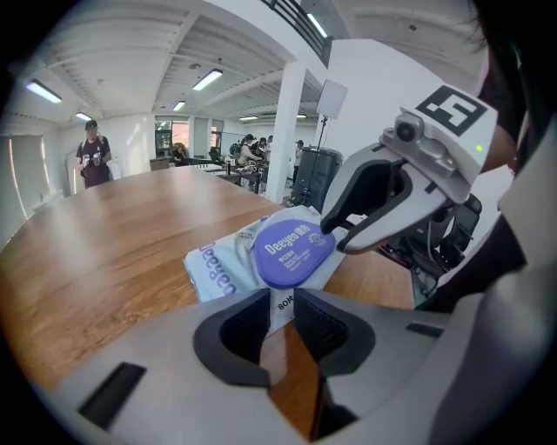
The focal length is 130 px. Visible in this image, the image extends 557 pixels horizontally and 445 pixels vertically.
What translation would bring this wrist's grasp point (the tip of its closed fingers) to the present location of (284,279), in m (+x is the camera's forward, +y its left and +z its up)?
(0.000, 0.005, 0.003)

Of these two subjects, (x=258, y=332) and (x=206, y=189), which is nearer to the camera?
(x=258, y=332)

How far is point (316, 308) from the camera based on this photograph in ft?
0.233

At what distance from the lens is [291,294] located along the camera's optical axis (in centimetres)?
10.6

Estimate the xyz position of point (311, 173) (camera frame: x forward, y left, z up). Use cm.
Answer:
(178.2, -43.3, 70.5)

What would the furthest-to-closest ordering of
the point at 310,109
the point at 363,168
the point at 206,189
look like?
the point at 310,109 → the point at 206,189 → the point at 363,168

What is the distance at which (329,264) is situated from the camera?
5.55 inches

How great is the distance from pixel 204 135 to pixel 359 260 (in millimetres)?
6381

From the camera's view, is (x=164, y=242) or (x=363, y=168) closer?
(x=363, y=168)

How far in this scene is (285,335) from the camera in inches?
3.53

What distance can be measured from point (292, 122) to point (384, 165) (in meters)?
2.185

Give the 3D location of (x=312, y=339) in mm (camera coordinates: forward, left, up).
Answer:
(71, -22, -81)

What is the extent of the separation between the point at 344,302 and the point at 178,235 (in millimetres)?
216

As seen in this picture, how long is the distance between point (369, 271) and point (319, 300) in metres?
0.142

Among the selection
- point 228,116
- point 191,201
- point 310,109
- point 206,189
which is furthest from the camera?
point 228,116

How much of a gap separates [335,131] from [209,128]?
4.950m

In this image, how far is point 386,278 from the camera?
157mm

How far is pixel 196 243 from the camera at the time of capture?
16.2cm

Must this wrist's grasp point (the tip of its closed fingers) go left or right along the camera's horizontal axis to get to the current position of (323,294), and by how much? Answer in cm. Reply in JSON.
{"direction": "right", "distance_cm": 2.3}

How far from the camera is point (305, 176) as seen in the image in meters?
1.865

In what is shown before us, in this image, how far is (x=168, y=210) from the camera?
0.717ft

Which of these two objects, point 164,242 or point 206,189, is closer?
point 164,242

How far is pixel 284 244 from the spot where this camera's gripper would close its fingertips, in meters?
0.043

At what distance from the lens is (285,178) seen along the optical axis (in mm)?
2181

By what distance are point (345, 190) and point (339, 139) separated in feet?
8.543

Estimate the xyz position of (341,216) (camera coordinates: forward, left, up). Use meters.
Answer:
(0.116, -0.057, 0.005)

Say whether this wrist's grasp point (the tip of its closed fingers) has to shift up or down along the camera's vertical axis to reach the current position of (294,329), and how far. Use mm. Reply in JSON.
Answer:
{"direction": "down", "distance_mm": 39}
